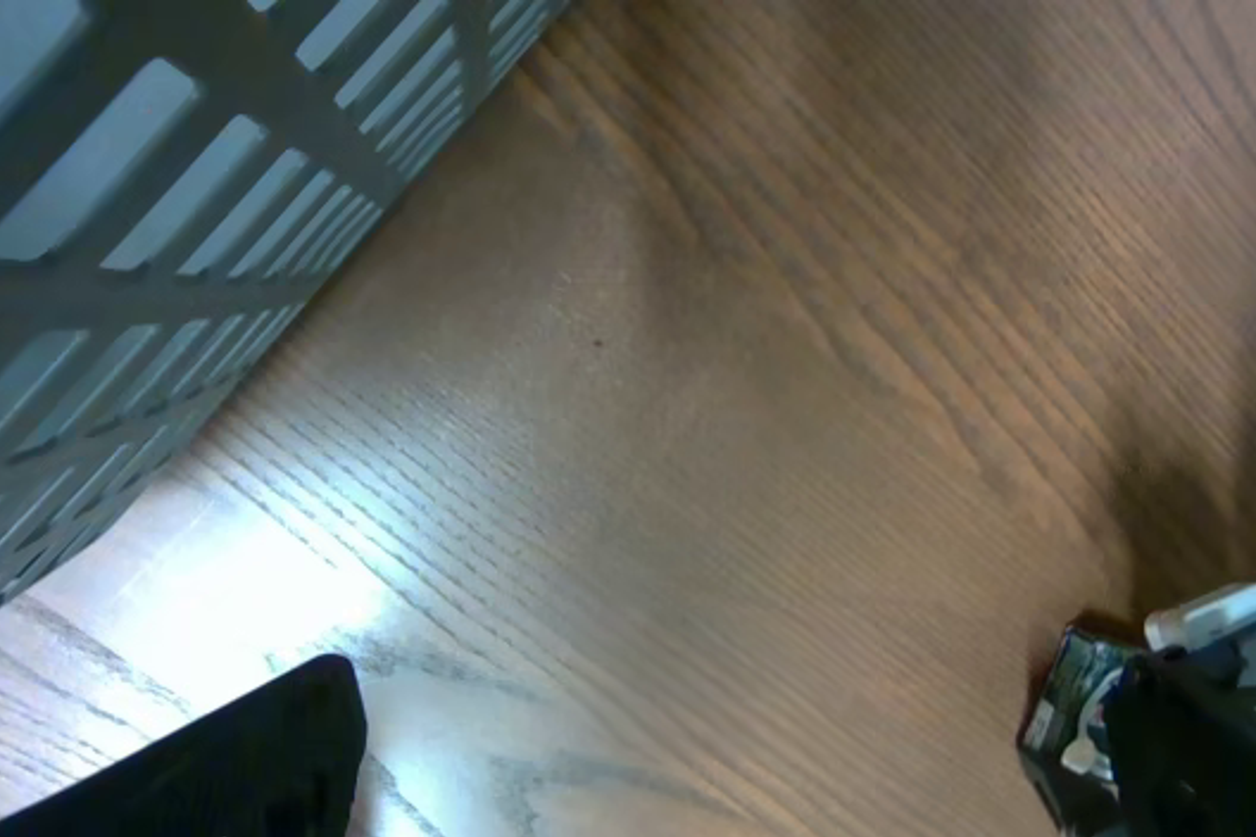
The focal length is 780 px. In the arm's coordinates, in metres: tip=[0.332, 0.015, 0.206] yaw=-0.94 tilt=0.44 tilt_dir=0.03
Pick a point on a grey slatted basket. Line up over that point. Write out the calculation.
Grey slatted basket: pixel (203, 134)
Where the gripper would land: (585, 462)
Gap right in the picture ≈ -0.067 m
Gap up in the picture ≈ 0.074 m
Picture right, in the arm's axes = (cos(yaw), sin(yaw)) = (cos(-0.94), sin(-0.94)) = (0.590, -0.808)
Picture up, in the arm's axes = (-sin(yaw), cos(yaw)) = (0.808, 0.590)
Move = gap right * picture right + gap up * picture up = -0.067 * (0.590, -0.808) + 0.074 * (0.808, 0.590) = (0.020, 0.098) m
Goal = tip + move = (0.332, 0.015) + (0.020, 0.098) = (0.352, 0.113) m
Length of the move = sqrt(0.020^2 + 0.098^2) = 0.100 m
Lined up to begin with (within 0.02 m)? 0.100 >= 0.02, so no
